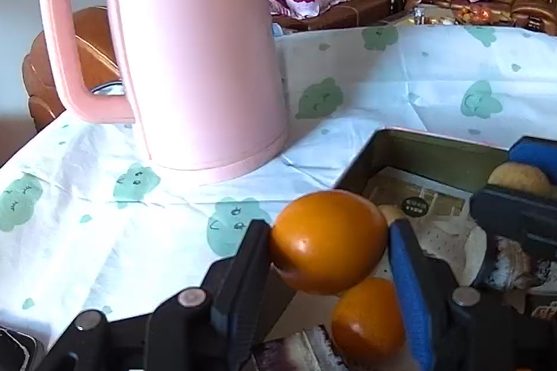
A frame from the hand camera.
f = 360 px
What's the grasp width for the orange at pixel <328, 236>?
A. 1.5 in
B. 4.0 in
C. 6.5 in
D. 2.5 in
A
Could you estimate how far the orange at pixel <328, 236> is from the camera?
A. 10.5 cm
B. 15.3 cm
A
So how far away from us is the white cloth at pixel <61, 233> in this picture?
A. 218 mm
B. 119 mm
A
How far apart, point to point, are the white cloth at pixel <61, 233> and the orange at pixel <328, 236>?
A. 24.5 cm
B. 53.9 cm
A
